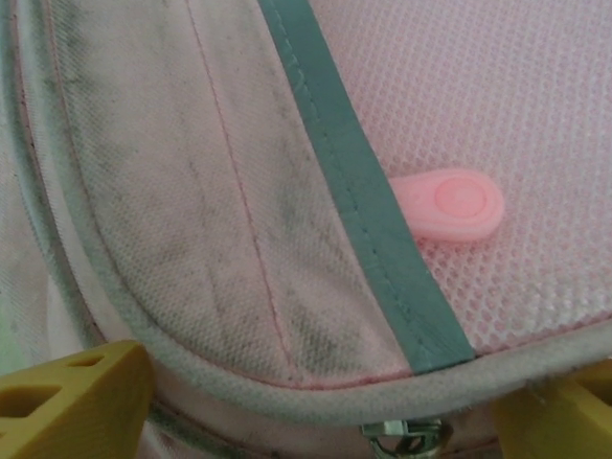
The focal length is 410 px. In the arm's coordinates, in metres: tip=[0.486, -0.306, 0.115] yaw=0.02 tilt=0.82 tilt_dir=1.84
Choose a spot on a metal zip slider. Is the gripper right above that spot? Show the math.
Metal zip slider: at (424, 438)
Spot straight below the gripper: (313, 354)
Gap right in the picture ≈ 0.024 m
Gap up in the picture ≈ -0.014 m
Picture right, in the arm's axes = (cos(yaw), sin(yaw)) = (cos(0.02), sin(0.02)) = (1.000, 0.020)
Picture up, in the arm's axes = (-sin(yaw), cos(yaw)) = (-0.020, 1.000)
Move = gap right · picture right + gap up · picture up = 0.024 · (1.000, 0.020) + (-0.014) · (-0.020, 1.000) = (0.024, -0.014) m
Target = tip + move = (0.486, -0.306) + (0.024, -0.014) = (0.510, -0.320) m
Length of the move = √(0.024² + (-0.014)²) = 0.028 m
Lined up (within 0.02 m)? 0.028 ≥ 0.02, so no
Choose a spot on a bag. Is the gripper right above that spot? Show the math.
Bag: at (210, 118)
Spot straight below the gripper: (313, 354)
Gap right in the picture ≈ -0.016 m
Gap up in the picture ≈ 0.048 m
Picture right, in the arm's axes = (cos(yaw), sin(yaw)) = (cos(0.02), sin(0.02)) = (1.000, 0.020)
Picture up, in the arm's axes = (-sin(yaw), cos(yaw)) = (-0.020, 1.000)
Move = gap right · picture right + gap up · picture up = -0.016 · (1.000, 0.020) + 0.048 · (-0.020, 1.000) = (-0.017, 0.048) m
Target = tip + move = (0.486, -0.306) + (-0.017, 0.048) = (0.469, -0.258) m
Length of the move = √((-0.017)² + 0.048²) = 0.051 m
Lined up (within 0.02 m)? 0.051 ≥ 0.02, so no
